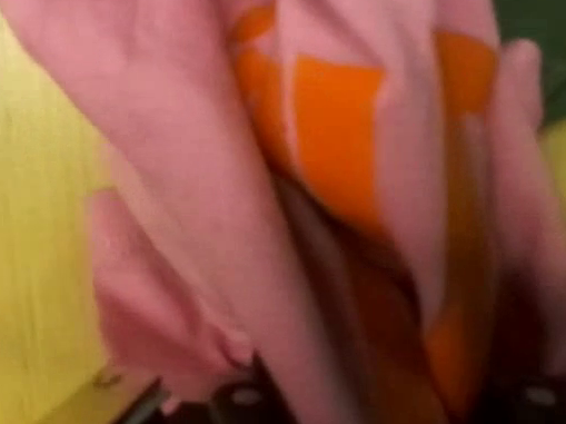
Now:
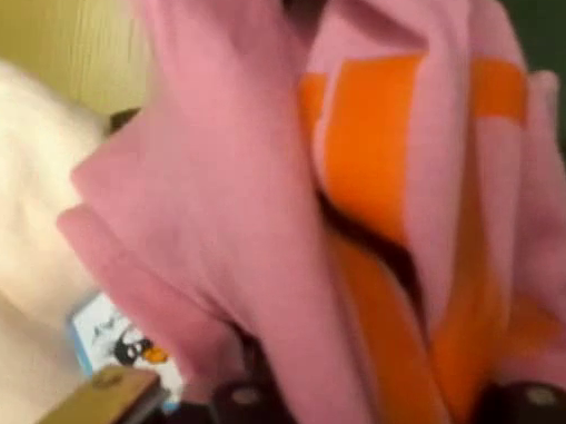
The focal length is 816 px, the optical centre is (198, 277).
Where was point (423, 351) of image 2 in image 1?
moved
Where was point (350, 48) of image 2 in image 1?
moved
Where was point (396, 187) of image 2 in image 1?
moved
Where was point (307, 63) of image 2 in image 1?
moved
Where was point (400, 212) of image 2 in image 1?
moved
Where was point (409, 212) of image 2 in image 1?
moved
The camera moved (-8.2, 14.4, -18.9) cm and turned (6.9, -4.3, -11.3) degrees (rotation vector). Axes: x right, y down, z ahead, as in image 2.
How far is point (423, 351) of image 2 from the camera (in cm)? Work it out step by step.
In image 1: it moved, so can't triangulate
Depth ≈ 13.5 cm
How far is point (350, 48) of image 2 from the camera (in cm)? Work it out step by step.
In image 1: it moved, so can't triangulate
Depth ≈ 13.7 cm
